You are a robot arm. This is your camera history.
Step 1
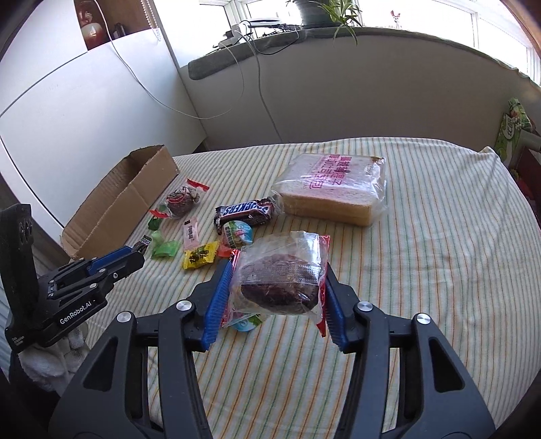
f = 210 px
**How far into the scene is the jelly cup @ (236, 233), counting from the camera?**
I'd estimate 0.209 metres.

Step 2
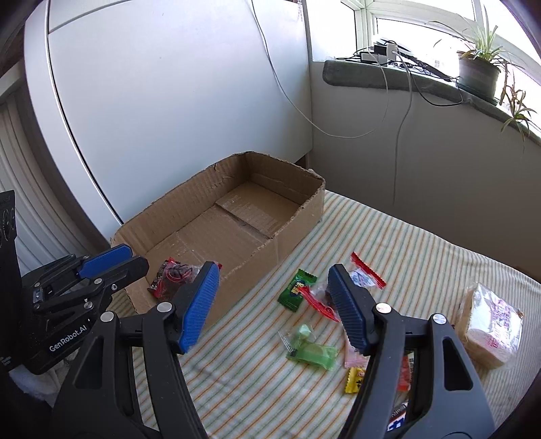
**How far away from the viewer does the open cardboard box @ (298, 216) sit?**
The open cardboard box @ (298, 216) sits about 0.216 metres away.

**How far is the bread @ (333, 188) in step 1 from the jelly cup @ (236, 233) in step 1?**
Close to 0.104 metres.

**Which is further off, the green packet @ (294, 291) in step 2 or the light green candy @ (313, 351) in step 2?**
The green packet.

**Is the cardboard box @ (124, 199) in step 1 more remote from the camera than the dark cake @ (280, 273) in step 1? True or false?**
true

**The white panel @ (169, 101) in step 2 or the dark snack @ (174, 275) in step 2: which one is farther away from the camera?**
That's the white panel.

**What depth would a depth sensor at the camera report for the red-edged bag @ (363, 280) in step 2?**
That's 0.187 metres.

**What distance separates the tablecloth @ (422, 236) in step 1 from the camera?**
0.163 metres, roughly.

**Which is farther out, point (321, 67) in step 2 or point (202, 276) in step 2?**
Farther: point (321, 67) in step 2

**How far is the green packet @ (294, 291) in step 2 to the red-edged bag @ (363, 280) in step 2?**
Just about 0.074 metres.

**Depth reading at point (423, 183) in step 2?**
Point (423, 183) in step 2 sits about 0.484 metres away.

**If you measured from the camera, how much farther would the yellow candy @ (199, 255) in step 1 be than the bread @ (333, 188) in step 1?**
Roughly 0.029 metres farther from the camera.

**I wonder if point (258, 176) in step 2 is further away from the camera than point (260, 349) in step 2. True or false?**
true

